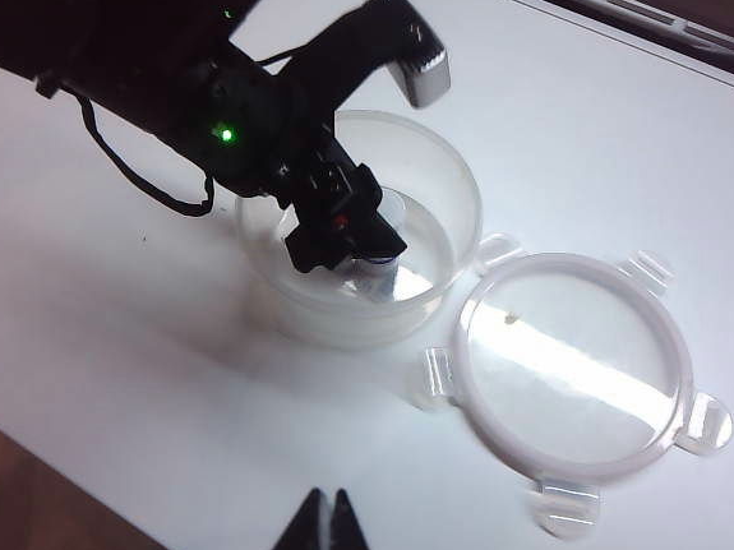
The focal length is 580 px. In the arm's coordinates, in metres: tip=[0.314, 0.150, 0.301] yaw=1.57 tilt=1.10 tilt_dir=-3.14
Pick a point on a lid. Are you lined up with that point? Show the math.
Lid: at (568, 365)
Where the gripper would land if lowered vertically: below the image
Error right in the image: about 0.133 m
Error up in the image: about 0.133 m
Image right, in the arm's axes = (cos(yaw), sin(yaw)) = (cos(1.57), sin(1.57)) = (0.001, 1.000)
Image up, in the arm's axes = (-sin(yaw), cos(yaw)) = (-1.000, 0.001)
Move = error right * image right + error up * image up = 0.133 * (0.001, 1.000) + 0.133 * (-1.000, 0.001) = (-0.133, 0.133) m
Target = tip + move = (0.314, 0.150) + (-0.133, 0.133) = (0.181, 0.283) m
Distance to move = sqrt((-0.133)^2 + 0.133^2) = 0.188 m
Lined up (within 0.02 m)? 0.188 >= 0.02, so no
